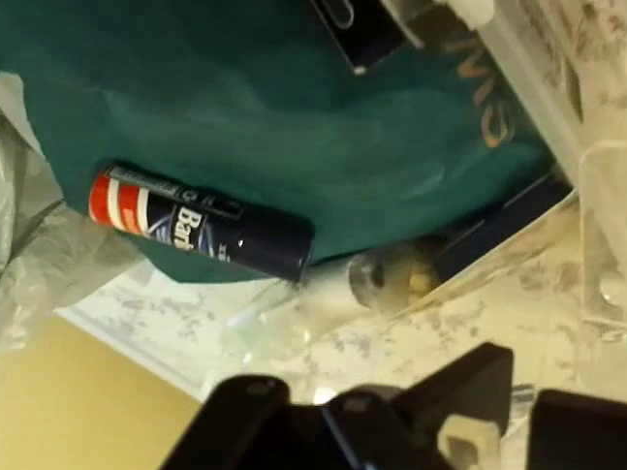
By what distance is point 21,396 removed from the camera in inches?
43.05

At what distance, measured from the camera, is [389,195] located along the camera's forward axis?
1.265ft

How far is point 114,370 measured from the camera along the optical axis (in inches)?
47.34

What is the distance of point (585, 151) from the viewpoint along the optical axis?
31.7cm

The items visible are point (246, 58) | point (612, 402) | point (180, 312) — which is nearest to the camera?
point (612, 402)

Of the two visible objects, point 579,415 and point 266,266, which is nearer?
point 579,415

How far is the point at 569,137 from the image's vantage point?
1.005 ft

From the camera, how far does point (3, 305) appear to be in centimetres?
46.6

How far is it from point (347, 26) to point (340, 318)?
7.47 inches

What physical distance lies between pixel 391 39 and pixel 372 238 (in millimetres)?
123

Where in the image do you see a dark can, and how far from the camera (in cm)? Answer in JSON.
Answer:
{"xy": [207, 223], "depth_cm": 40.2}

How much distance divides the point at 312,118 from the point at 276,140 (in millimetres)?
23

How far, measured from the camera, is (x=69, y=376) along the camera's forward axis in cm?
115.4

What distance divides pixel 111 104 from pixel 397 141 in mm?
147

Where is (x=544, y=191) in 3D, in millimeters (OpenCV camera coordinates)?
(121, -23, 365)

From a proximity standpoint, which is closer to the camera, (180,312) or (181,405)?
(180,312)

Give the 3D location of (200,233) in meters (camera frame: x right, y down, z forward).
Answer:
(-0.063, -0.001, 0.403)

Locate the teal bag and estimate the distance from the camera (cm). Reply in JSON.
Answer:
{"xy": [284, 146], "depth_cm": 35.8}

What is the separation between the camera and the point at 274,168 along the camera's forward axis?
14.90 inches
